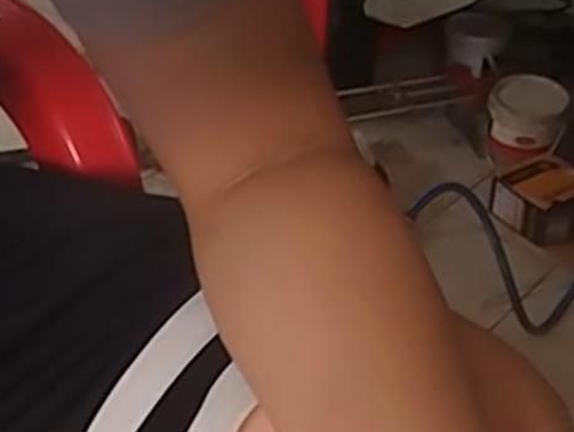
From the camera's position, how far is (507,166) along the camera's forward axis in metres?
1.317

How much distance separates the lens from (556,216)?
1176 millimetres

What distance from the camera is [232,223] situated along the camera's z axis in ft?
1.074

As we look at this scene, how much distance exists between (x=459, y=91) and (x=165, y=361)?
1.150 meters

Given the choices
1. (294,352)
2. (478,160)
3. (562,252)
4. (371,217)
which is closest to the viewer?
(294,352)

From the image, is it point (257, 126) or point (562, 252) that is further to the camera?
point (562, 252)

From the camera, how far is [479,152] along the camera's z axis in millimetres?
1373

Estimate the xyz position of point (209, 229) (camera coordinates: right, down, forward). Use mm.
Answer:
(-30, 5, 336)

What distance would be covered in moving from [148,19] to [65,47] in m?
0.210

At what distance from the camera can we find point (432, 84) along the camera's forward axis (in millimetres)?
1454

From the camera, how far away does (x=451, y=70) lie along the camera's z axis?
4.724 feet

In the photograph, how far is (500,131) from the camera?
4.318 ft

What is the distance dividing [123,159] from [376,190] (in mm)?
202

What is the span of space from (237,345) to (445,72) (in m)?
1.200

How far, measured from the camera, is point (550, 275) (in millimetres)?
1187

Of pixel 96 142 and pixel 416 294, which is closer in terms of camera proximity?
pixel 416 294

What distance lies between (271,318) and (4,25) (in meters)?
0.268

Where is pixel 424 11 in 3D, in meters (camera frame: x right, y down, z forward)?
(0.198, -0.293, 1.198)

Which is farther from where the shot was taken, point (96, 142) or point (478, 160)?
point (478, 160)

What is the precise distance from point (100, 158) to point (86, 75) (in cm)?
4.9

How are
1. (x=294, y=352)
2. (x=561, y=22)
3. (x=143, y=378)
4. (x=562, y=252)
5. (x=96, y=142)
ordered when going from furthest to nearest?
(x=561, y=22)
(x=562, y=252)
(x=96, y=142)
(x=143, y=378)
(x=294, y=352)

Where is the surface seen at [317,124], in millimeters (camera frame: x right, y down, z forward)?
(12, -36, 334)

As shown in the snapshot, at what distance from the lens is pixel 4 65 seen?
483mm
